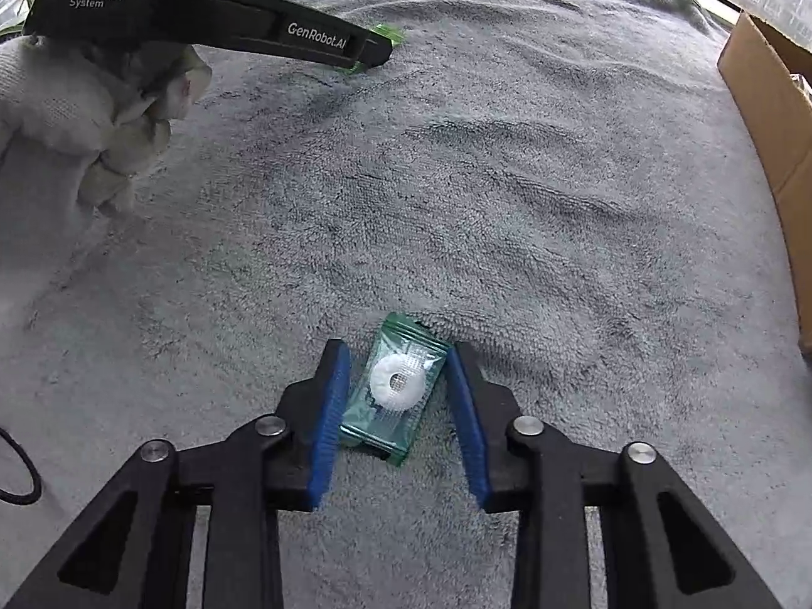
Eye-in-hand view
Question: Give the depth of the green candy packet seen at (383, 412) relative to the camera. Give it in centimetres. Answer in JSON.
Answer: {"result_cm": 11.1}

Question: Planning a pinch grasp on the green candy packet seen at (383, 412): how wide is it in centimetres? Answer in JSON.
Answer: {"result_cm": 2.2}

